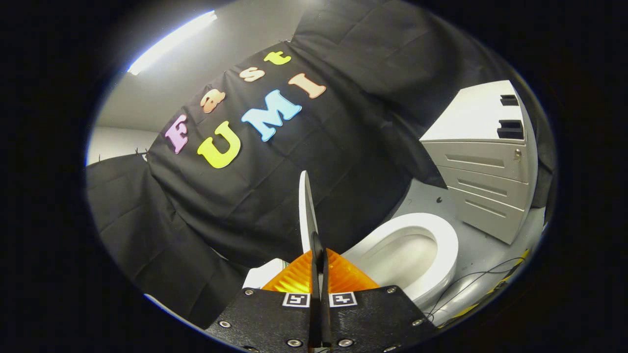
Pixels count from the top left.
Query: Compute the depth of the black cloth wall at [206, 206] in camera coordinates. In inches, please.
Result: 35.6 inches
Query: Find the distance between the black cloth wall at [206, 206] and the bowl at [402, 257]. In inches, please.
Result: 45.6 inches
Query: Does the bowl at [402, 257] fall at a range of less than 38 inches from the camera? Yes or no?
Result: Yes
